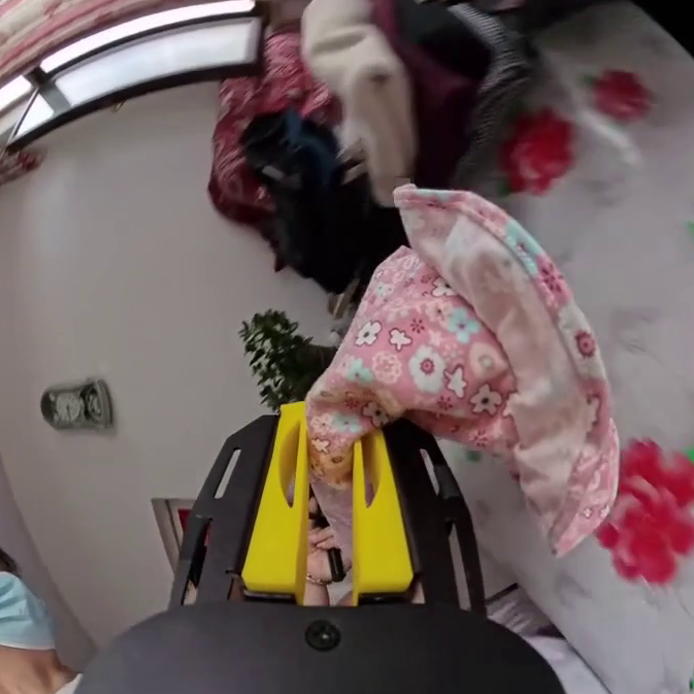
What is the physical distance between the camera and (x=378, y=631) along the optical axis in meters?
0.04

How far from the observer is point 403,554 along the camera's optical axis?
5.8 cm

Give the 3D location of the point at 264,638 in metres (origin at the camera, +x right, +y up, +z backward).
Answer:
(-0.013, -0.050, -0.032)

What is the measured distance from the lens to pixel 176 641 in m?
0.03

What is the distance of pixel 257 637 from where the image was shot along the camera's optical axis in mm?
32

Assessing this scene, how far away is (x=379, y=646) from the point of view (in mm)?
33

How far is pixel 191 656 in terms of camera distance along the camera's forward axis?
2.6 centimetres

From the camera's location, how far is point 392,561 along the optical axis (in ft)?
0.18

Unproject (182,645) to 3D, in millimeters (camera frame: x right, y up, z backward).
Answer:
(-28, -51, -27)

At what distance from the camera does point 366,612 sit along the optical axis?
0.04m

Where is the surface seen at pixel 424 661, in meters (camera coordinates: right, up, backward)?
(0.016, -0.052, -0.030)

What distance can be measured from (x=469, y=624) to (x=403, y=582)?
0.02 m

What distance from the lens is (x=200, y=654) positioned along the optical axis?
0.03 meters
